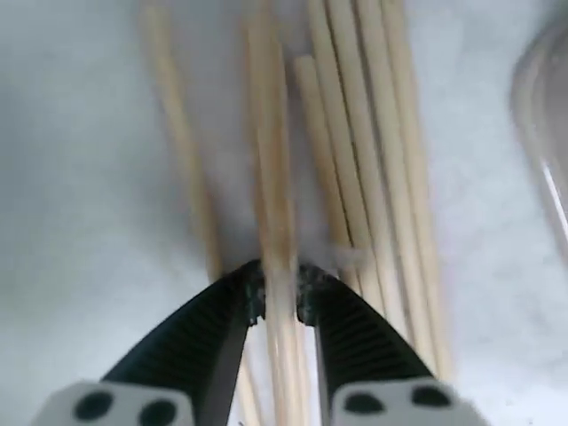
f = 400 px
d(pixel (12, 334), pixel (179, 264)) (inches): 2.4
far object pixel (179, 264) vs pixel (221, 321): pixel (179, 264)
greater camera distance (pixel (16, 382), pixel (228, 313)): pixel (16, 382)
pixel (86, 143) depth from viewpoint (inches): 4.7
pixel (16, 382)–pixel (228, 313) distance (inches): 3.6
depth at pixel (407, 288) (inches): 5.4
